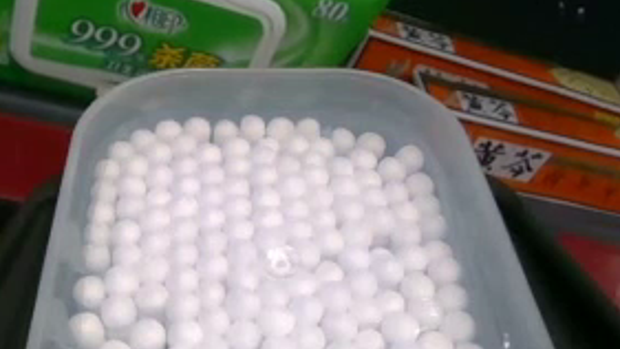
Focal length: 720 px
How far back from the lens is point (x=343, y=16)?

33.0cm

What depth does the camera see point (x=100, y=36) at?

31.2cm

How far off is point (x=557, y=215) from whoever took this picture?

45.9cm

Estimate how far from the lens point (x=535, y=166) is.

44.8cm

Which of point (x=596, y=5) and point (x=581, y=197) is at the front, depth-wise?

point (x=581, y=197)

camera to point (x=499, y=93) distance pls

44.5cm

